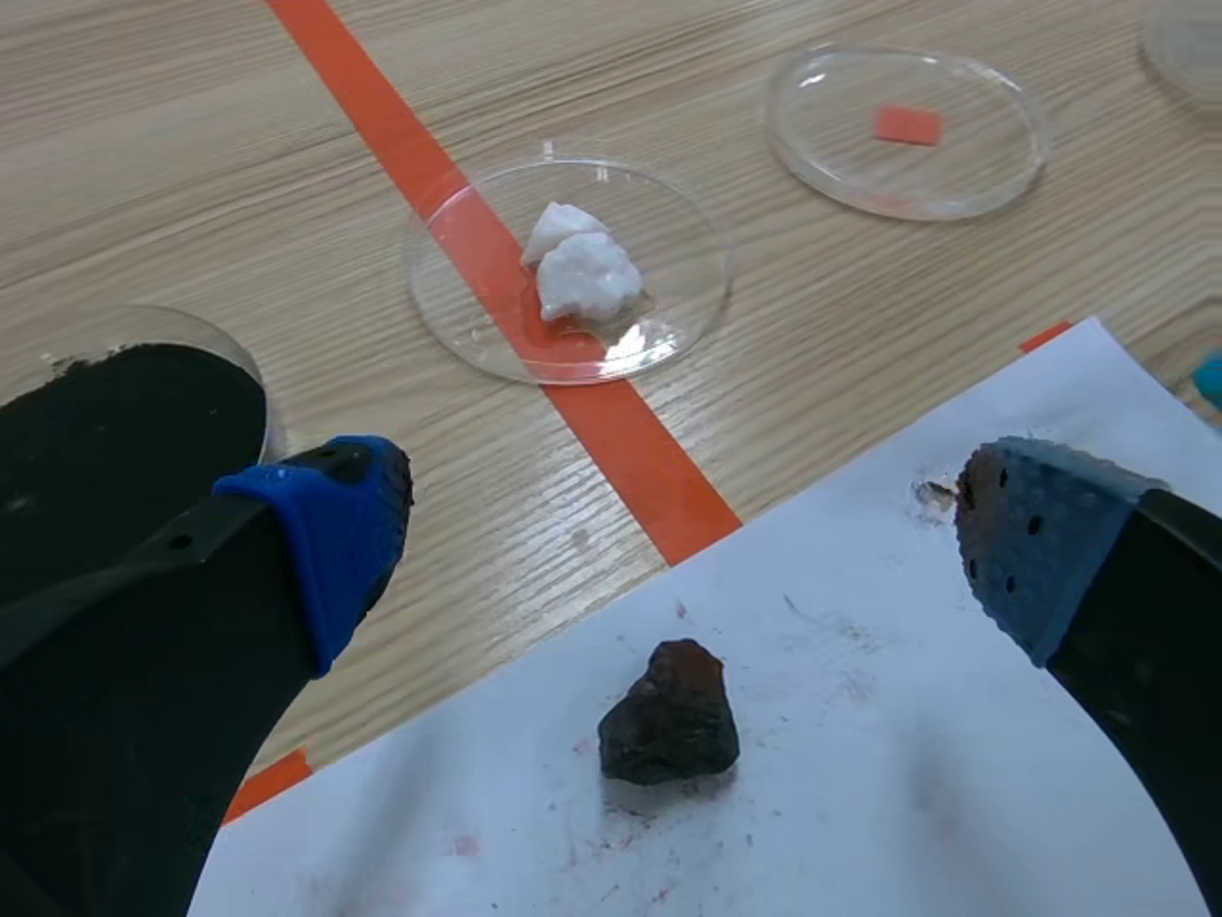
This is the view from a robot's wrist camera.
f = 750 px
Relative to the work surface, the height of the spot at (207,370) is 0 mm.
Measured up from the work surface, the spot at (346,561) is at 64 mm.
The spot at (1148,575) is 77 mm above the work surface.
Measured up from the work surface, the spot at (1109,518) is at 77 mm.
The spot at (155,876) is 69 mm above the work surface.
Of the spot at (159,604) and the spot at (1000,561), the spot at (1000,561) is lower.
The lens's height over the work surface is 150 mm.
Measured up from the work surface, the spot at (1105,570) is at 72 mm.
